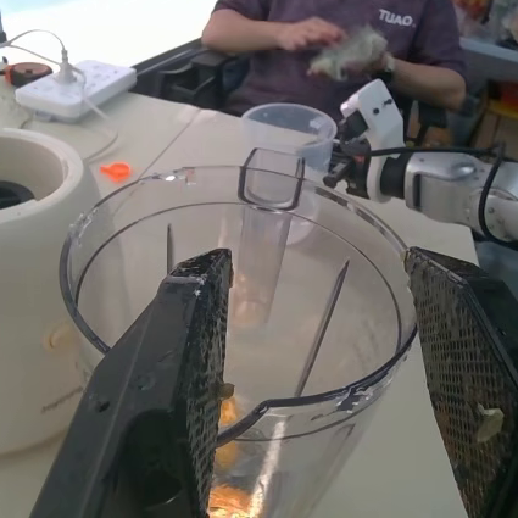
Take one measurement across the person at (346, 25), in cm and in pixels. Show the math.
Actual span ≈ 55.9 cm
Opposite edges: (201, 38), (455, 17)
Span in the image = √((455 - 201)² + (38 - 17)²) = 255 px
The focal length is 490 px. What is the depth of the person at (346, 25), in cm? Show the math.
Depth = focal length · actual span / span in the image = 490 · 55.9 / 255 = 107.4 cm
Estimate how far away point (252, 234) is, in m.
0.25
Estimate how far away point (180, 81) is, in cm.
103.9
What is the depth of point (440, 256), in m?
0.10
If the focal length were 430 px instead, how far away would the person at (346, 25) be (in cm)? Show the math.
Depth = focal length · actual span / span in the image = 430 · 55.9 / 255 = 94.3 cm
